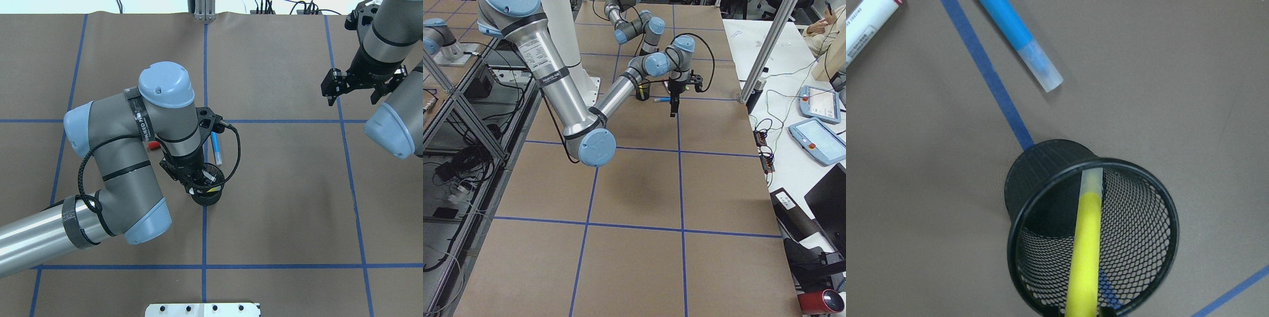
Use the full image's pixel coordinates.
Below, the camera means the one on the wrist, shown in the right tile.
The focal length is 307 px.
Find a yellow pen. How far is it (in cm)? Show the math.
Location: (1085, 250)
Edges: (1074, 242), (1099, 243)
Size in the image = √((1099 - 1074)² + (243 - 242)²) = 25 px
True size ≈ 1.4 cm
Depth = focal length × true size / size in the image = 307 × 1.4 / 25 = 17.2 cm
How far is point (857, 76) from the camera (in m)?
0.199
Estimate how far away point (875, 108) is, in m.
0.205
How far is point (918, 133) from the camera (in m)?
0.214
